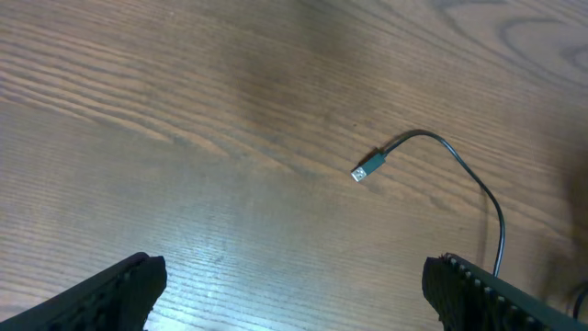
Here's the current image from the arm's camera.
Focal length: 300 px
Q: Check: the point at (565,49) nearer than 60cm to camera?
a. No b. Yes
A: b.
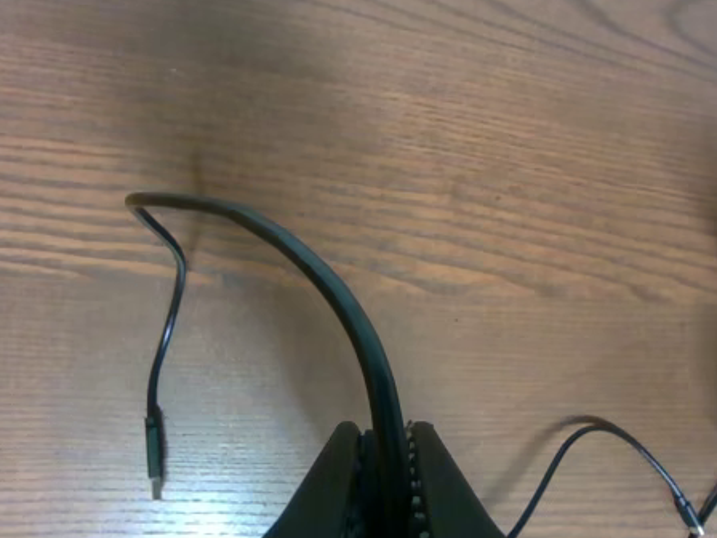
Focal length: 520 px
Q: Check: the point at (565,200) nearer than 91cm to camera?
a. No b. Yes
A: b.
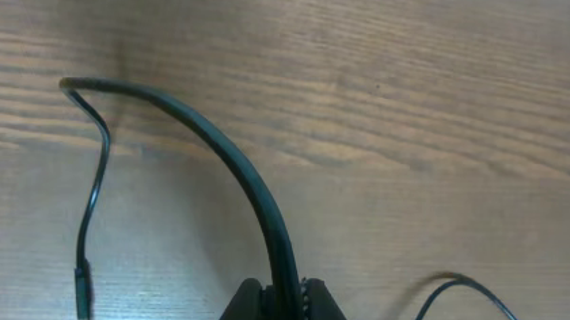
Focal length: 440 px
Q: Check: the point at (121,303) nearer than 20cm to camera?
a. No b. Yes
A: a.
